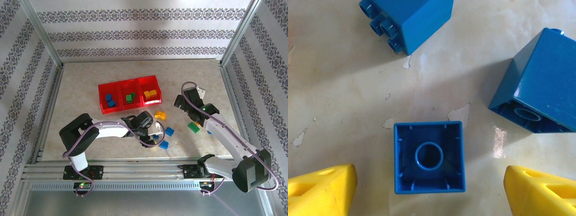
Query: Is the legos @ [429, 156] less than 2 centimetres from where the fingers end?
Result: yes
